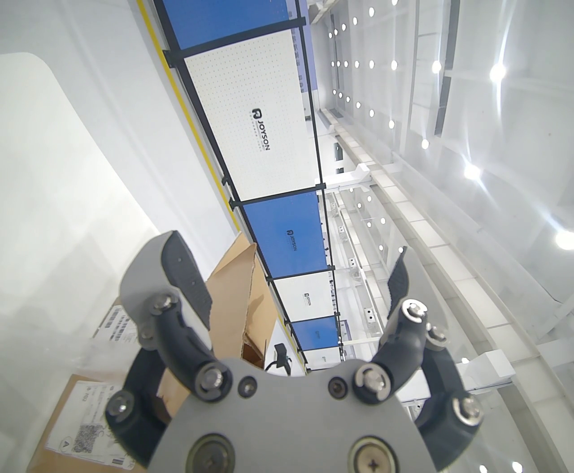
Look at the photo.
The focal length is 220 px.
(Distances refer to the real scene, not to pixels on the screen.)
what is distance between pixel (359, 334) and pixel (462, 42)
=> 7.14 metres.
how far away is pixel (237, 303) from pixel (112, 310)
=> 0.26 metres.
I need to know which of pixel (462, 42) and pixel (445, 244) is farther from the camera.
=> Pixel (445, 244).
